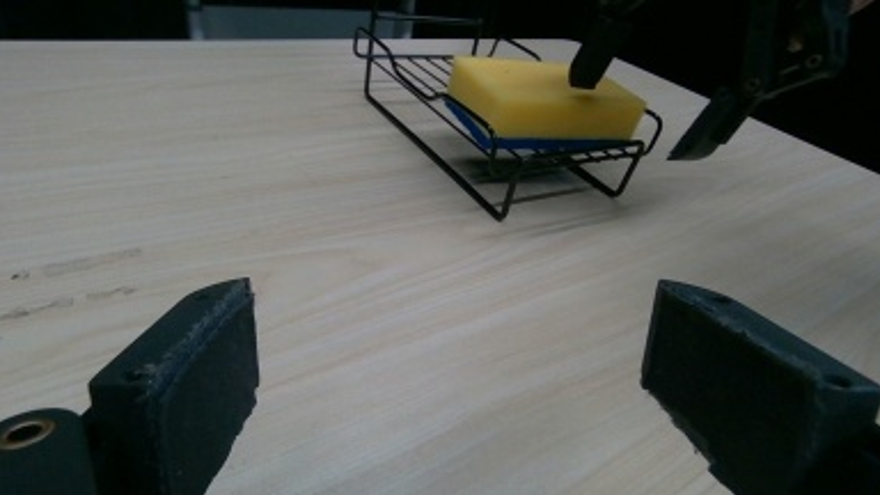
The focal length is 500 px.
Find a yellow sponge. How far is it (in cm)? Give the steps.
Position in the image: (516, 92)
Opposite edges: (449, 94), (641, 108)
Span in pixels = sqrt((641 - 449)^2 + (108 - 94)^2) = 193 px
Physical span: about 12.3 cm
Distance from the camera = focal length * physical span / span in pixels = 500 * 12.3 / 193 = 31.9 cm
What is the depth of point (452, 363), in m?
0.216
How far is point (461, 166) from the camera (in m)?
0.355
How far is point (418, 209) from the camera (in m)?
0.303
